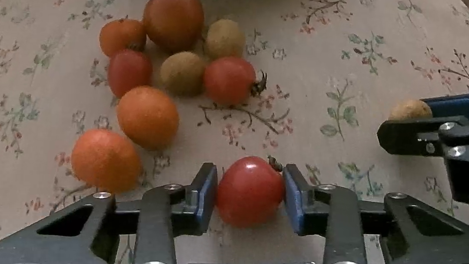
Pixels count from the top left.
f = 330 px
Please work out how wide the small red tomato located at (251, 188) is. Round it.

About 3 centimeters

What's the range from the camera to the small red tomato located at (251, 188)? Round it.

About 13 centimeters

